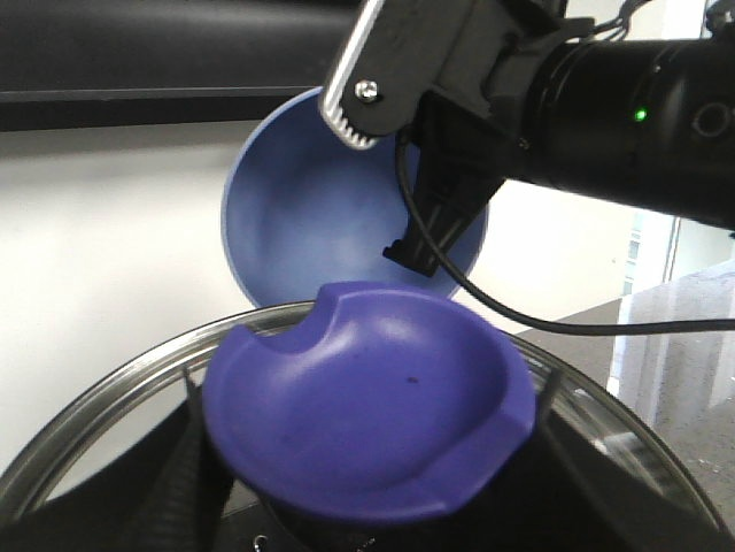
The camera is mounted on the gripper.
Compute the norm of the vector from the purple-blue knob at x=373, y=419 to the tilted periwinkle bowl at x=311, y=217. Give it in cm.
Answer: Roughly 24.2 cm.
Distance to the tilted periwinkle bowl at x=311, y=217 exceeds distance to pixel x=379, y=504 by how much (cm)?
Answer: 25.3 cm farther.
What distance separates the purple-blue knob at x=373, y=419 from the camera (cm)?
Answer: Close to 10.3 cm.
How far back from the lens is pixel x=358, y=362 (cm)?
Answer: Around 11.2 cm.
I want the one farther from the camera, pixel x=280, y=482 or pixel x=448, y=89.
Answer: I think pixel x=448, y=89.
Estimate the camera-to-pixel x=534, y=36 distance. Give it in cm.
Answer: 19.8 cm or so.
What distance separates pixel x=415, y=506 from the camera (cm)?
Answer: 8.4 cm or so.
